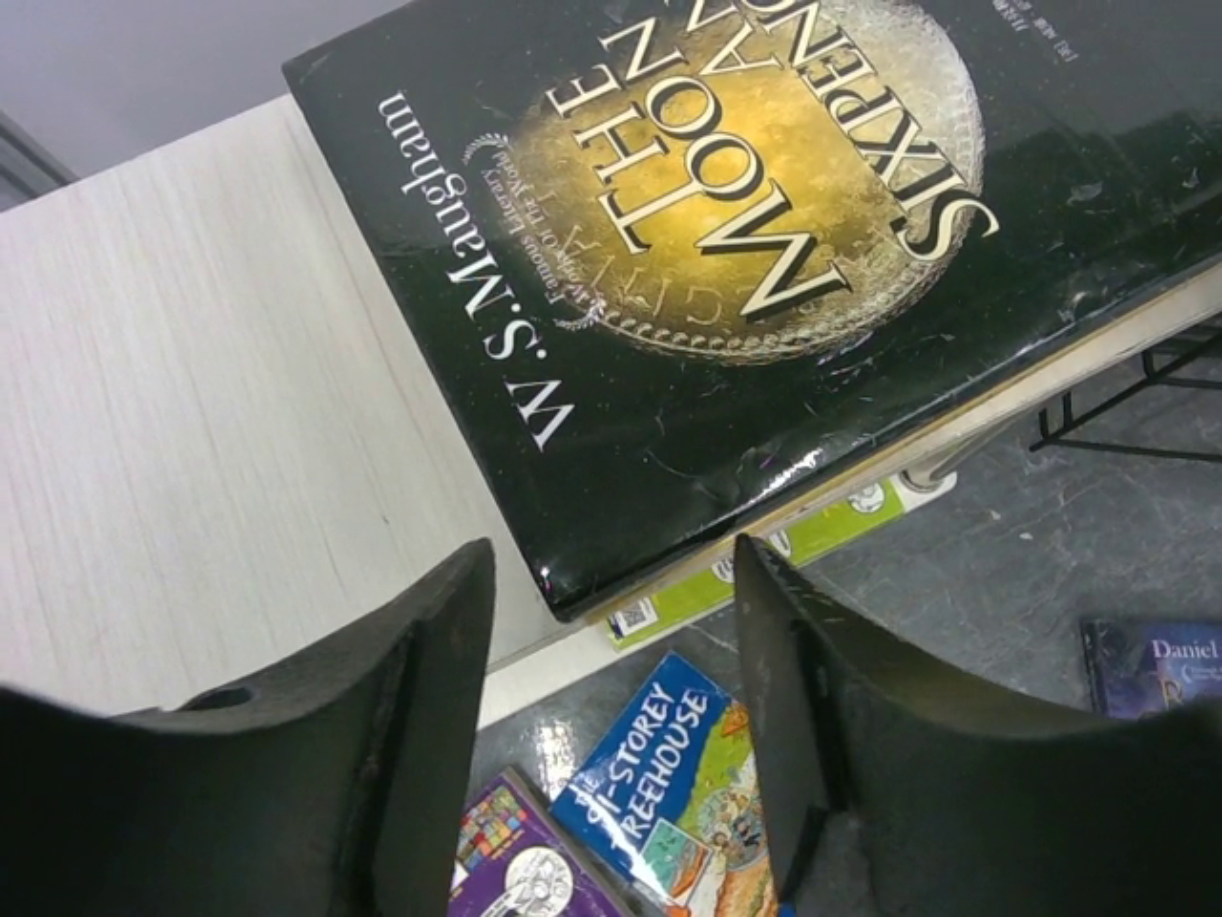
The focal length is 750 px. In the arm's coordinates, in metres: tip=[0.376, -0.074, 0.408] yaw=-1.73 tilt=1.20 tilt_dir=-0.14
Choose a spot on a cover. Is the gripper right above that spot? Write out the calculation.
Cover: pixel (663, 801)
Spot straight below the gripper: (613, 555)
Gap right in the picture ≈ 0.007 m
Gap up in the picture ≈ -0.084 m
Picture right, in the arm's axes = (cos(yaw), sin(yaw)) = (cos(-1.73), sin(-1.73)) = (-0.159, -0.987)
Picture up, in the arm's axes = (-sin(yaw), cos(yaw)) = (0.987, -0.159)
Move = gap right * picture right + gap up * picture up = 0.007 * (-0.159, -0.987) + (-0.084) * (0.987, -0.159) = (-0.084, 0.006) m
Target = tip + move = (0.376, -0.074) + (-0.084, 0.006) = (0.292, -0.068) m
Length of the move = sqrt((-0.084)^2 + 0.006^2) = 0.084 m
Lined up (within 0.02 m)? 0.084 >= 0.02, so no
